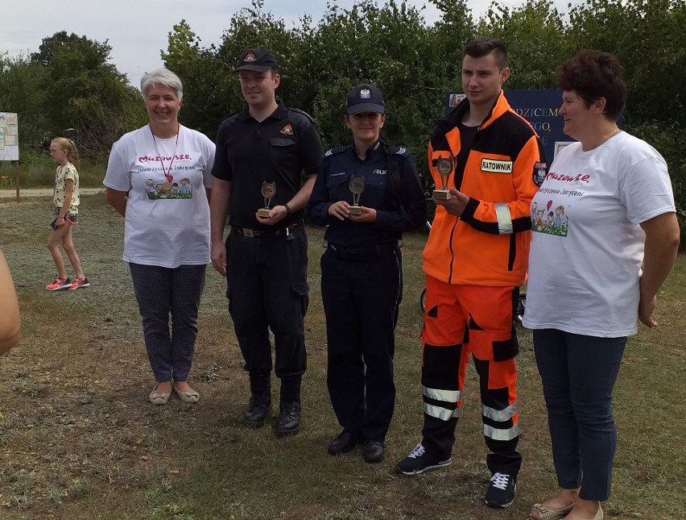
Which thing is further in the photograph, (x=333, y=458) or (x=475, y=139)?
(x=333, y=458)

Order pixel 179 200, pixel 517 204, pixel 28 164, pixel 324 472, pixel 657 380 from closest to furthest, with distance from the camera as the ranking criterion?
pixel 517 204 → pixel 324 472 → pixel 179 200 → pixel 657 380 → pixel 28 164

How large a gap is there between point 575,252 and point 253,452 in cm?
226

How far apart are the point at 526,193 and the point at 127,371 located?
3.71 m

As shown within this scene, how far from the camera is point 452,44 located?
1404cm

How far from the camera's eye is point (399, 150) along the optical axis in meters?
3.71

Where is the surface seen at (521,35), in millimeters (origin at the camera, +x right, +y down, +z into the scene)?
(4143, -5200, 15203)

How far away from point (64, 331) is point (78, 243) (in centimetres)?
618

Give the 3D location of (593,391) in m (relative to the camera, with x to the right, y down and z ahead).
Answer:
(1.11, 0.58, 2.90)

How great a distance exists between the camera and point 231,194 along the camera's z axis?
13.8 ft

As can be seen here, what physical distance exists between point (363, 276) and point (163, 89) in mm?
1898

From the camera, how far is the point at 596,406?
115 inches

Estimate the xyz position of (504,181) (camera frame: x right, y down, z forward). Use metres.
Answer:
(0.80, -0.39, 3.23)

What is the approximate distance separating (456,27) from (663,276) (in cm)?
1225

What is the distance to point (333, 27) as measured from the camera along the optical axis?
15.0 m

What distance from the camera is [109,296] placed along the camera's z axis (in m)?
7.92

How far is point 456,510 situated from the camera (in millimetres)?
3324

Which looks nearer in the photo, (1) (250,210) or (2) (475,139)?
(2) (475,139)

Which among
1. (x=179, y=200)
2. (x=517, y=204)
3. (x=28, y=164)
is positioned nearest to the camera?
(x=517, y=204)

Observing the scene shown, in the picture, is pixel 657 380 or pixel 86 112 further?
pixel 86 112

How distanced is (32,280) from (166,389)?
195 inches

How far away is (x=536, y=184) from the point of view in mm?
3160

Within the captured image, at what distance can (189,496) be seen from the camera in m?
3.47
